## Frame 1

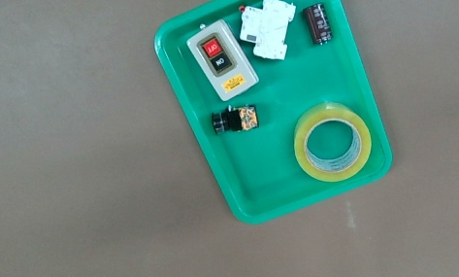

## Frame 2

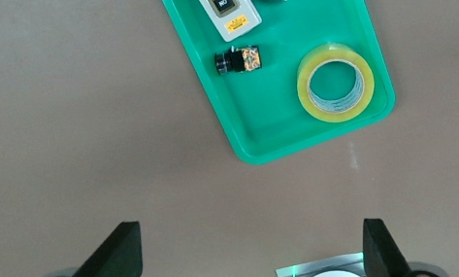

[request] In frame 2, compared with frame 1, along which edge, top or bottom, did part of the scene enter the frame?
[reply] bottom
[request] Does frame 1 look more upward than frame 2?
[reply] yes
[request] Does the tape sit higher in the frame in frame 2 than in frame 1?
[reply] yes
